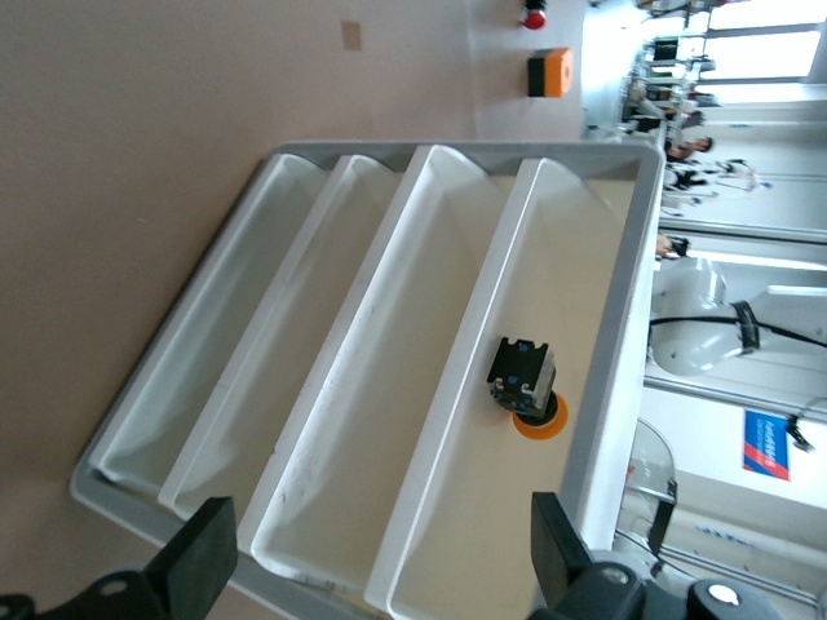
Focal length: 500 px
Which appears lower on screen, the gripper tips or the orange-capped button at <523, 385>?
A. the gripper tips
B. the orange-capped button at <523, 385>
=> A. the gripper tips
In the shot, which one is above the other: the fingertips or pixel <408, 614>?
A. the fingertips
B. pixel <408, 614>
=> A. the fingertips
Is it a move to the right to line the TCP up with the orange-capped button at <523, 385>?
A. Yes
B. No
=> A. Yes
